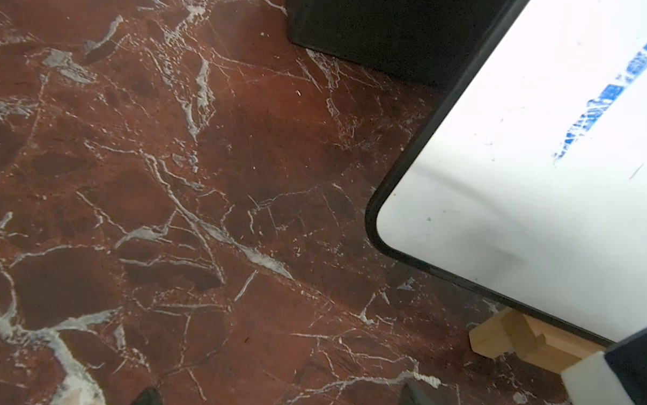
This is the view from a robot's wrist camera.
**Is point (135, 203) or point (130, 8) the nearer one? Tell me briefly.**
Of point (135, 203) and point (130, 8), the shallower in depth is point (135, 203).

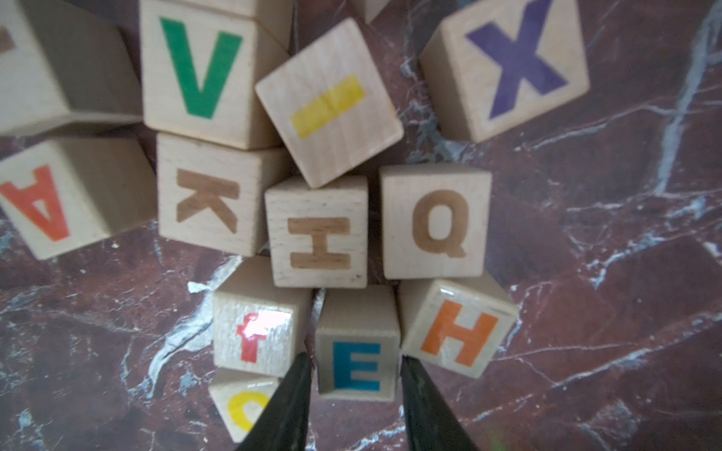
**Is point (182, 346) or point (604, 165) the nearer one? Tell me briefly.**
Of point (182, 346) and point (604, 165), the shallower in depth is point (604, 165).

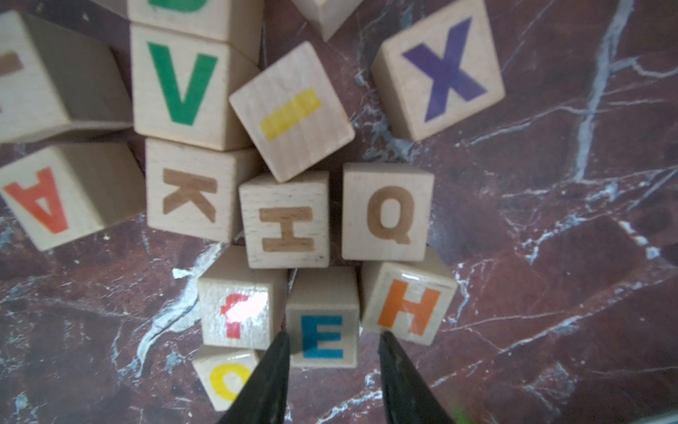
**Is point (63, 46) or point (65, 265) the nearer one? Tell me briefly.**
Of point (63, 46) and point (65, 265), the shallower in depth is point (63, 46).

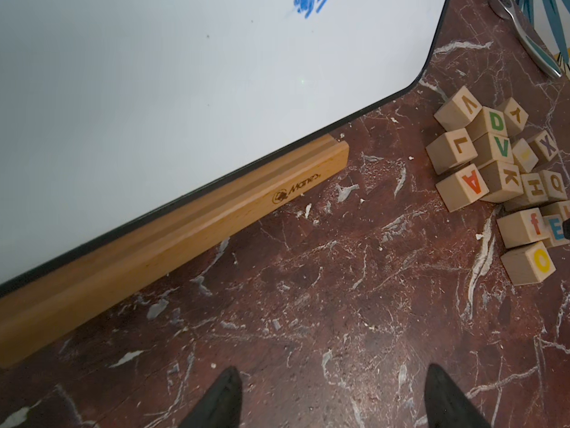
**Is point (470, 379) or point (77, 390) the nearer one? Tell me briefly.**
Of point (470, 379) and point (77, 390), the shallower in depth is point (77, 390).

